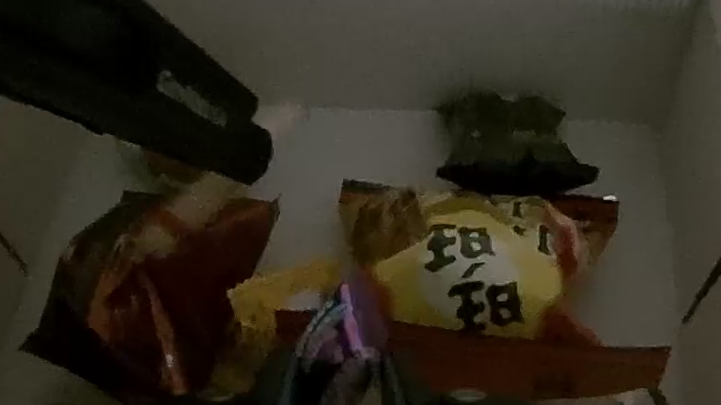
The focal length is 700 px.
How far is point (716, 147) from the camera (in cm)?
21.5
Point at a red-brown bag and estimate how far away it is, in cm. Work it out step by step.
Position in the image: (168, 286)
Edges: (64, 250), (233, 315)
Span in pixels = sqrt((233 - 64)^2 + (315 - 250)^2) = 181 px
Physical span: about 6.2 cm
Distance = focal length * physical span / span in pixels = 700 * 6.2 / 181 = 24.0 cm
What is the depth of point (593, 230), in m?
0.239
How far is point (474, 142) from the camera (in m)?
0.255
